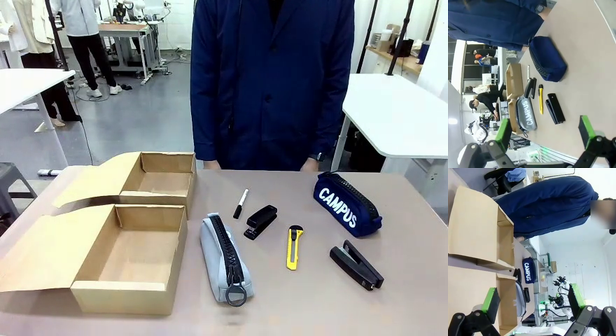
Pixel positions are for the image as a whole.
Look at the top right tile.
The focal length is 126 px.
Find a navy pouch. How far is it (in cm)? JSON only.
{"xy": [549, 60], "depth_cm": 44.0}
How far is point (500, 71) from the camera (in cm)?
226.5
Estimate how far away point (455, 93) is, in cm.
438.0
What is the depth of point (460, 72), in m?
4.746
